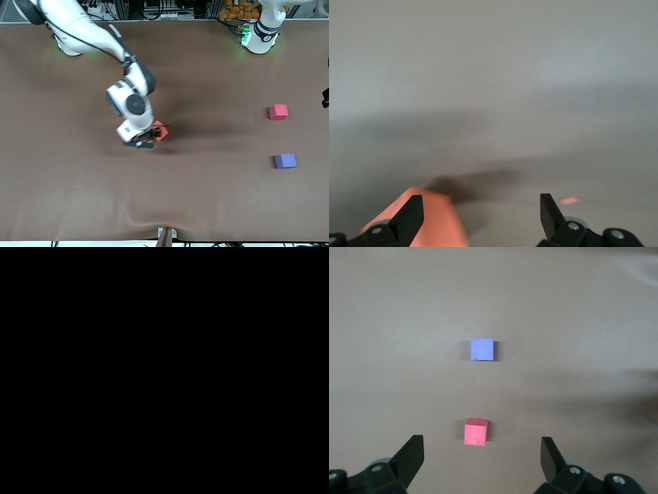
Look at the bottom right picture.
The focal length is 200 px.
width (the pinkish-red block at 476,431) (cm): 6
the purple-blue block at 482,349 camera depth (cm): 54
